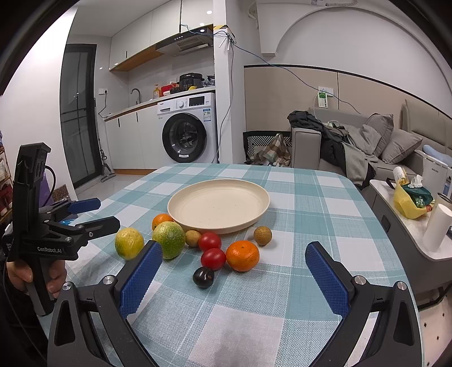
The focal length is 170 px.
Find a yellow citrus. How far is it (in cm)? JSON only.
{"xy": [129, 243], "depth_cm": 20.1}
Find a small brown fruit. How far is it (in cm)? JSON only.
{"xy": [193, 238], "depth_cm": 23.7}
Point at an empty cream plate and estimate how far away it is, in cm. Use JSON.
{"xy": [219, 205], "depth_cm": 35.3}
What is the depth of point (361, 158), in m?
0.93
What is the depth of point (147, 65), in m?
1.81
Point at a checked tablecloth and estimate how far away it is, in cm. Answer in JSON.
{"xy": [325, 209], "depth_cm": 31.8}
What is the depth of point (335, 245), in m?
0.23
